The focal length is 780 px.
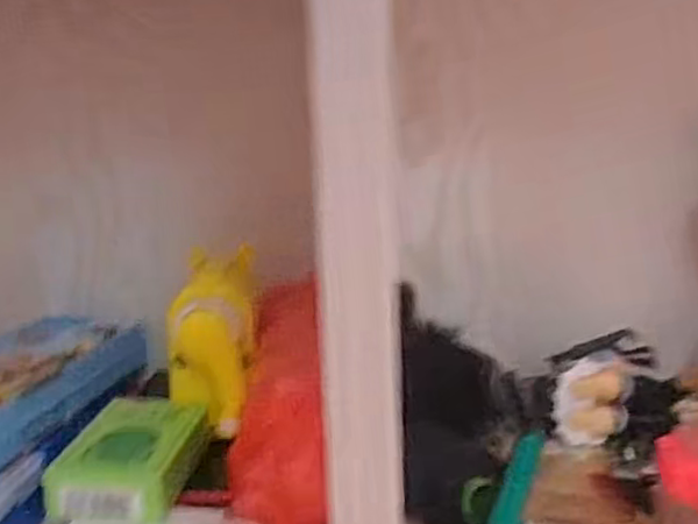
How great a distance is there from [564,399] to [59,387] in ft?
0.786

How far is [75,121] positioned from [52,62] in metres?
0.036

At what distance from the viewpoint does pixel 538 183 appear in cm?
58.2

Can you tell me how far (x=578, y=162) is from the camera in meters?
0.576

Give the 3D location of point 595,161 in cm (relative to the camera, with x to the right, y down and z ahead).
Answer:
(17.1, -7.2, 57.3)

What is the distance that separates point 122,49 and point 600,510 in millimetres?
346

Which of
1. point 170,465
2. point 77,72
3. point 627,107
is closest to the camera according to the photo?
point 170,465

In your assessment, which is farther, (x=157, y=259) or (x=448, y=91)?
(x=448, y=91)

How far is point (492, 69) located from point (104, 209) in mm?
312

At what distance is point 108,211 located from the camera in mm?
461

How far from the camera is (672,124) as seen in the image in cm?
55.5

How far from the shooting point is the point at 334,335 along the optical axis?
20.3 centimetres

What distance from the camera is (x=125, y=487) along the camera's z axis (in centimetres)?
30.1

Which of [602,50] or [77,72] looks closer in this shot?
[77,72]

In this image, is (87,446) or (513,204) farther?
(513,204)

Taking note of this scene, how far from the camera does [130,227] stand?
1.533 ft

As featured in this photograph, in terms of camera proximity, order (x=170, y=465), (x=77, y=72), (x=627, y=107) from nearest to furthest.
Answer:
(x=170, y=465), (x=77, y=72), (x=627, y=107)

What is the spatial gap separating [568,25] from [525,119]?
0.073m

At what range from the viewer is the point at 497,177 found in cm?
59.2

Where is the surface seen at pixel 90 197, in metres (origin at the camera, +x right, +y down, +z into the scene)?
(-0.158, -0.039, 0.456)

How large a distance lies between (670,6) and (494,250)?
20.2 centimetres

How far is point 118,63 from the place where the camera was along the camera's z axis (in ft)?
1.466

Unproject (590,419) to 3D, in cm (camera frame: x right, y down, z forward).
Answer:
(11.0, 7.3, 37.8)
